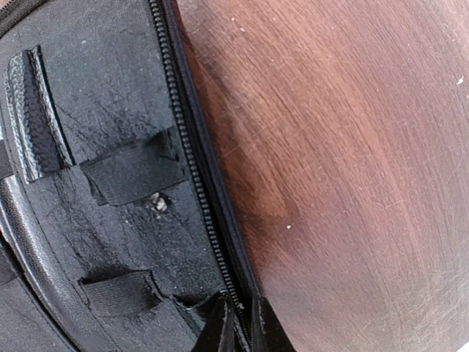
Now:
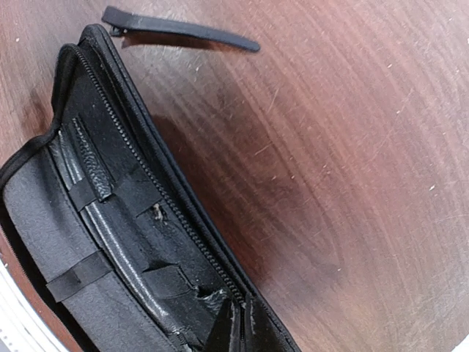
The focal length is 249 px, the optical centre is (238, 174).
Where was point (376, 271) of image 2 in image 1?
[366, 232]
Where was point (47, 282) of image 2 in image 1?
out of view
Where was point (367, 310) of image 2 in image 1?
[351, 298]
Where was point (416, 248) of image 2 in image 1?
[439, 192]
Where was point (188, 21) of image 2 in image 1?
out of view
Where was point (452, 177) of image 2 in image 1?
out of view
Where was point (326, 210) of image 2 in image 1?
[245, 103]
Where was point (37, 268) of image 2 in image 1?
out of view
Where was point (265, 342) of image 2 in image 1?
on the gripper
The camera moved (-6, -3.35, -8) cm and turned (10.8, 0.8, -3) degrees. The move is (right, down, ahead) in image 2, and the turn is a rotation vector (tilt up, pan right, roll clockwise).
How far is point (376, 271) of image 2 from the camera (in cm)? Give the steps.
In image 1: (366, 232)
Lens distortion: too large to triangulate
Depth ≈ 17.0 cm
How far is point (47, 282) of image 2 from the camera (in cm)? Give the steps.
In image 1: out of view, so can't triangulate
Depth ≈ 16.5 cm
